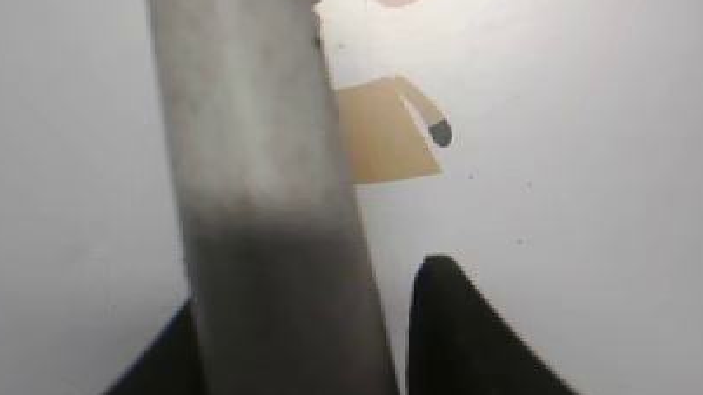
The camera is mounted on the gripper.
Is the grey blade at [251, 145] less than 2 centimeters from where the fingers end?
No.
